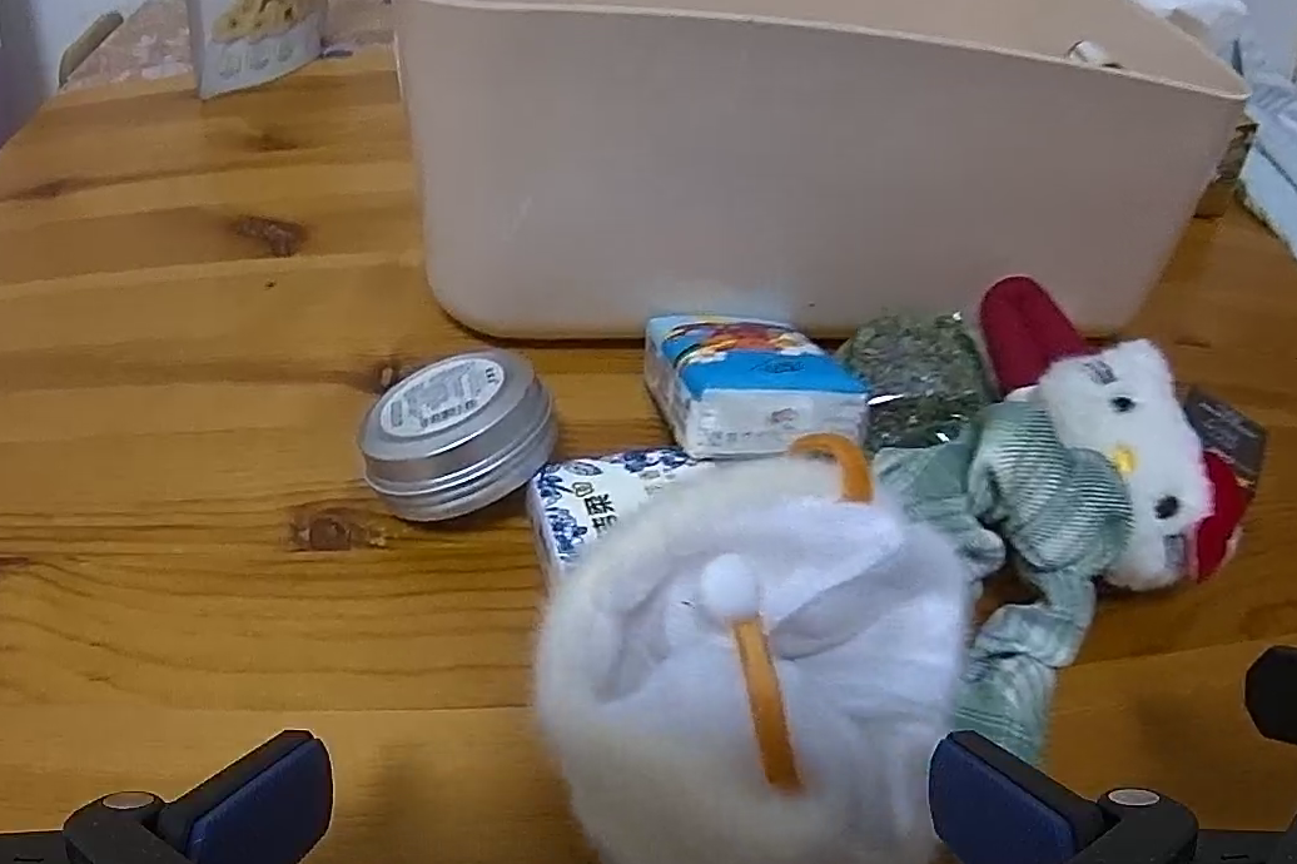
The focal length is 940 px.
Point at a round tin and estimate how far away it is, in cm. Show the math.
Pixel: (455, 437)
Endpoints: (363, 477), (551, 396)
Apparent size = sqrt((551 - 363)**2 + (477 - 396)**2) = 205 px
True size ~ 5.3 cm
Distance = focal length * true size / apparent size = 940 * 5.3 / 205 = 24.3 cm
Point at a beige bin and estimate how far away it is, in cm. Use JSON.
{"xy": [761, 124], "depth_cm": 22.9}
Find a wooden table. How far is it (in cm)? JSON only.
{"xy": [73, 450], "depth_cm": 25.4}
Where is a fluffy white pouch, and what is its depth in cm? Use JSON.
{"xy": [749, 700], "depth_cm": 15.4}
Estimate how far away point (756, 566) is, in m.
0.17
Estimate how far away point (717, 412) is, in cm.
22.9
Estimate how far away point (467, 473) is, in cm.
22.7
